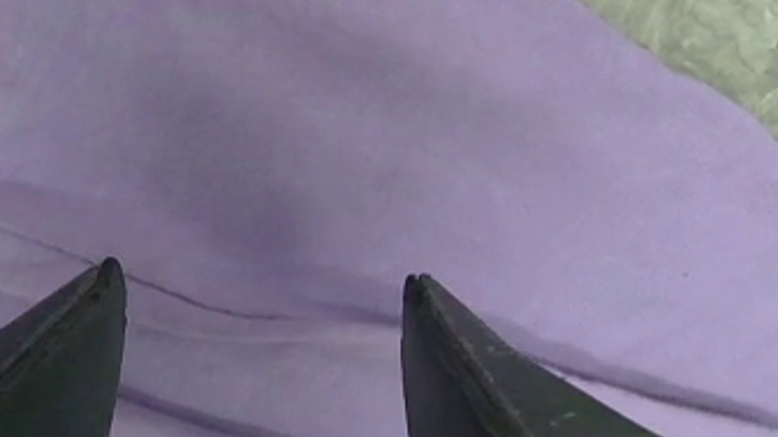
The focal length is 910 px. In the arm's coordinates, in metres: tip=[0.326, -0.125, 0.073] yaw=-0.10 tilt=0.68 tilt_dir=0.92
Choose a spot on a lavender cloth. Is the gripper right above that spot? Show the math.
Lavender cloth: at (93, 3)
Where the gripper would land: (167, 184)
Gap right in the picture: about -0.014 m
Gap up in the picture: about 0.041 m
Picture right, in the arm's axes = (cos(yaw), sin(yaw)) = (cos(-0.10), sin(-0.10)) = (0.995, -0.100)
Picture up, in the arm's axes = (-sin(yaw), cos(yaw)) = (0.100, 0.995)
Move = gap right * picture right + gap up * picture up = -0.014 * (0.995, -0.100) + 0.041 * (0.100, 0.995) = (-0.010, 0.042) m
Goal = tip + move = (0.326, -0.125) + (-0.010, 0.042) = (0.316, -0.083) m
Distance to move = sqrt((-0.010)^2 + 0.042^2) = 0.043 m
Lined up (within 0.02 m)? 0.043 >= 0.02, so no
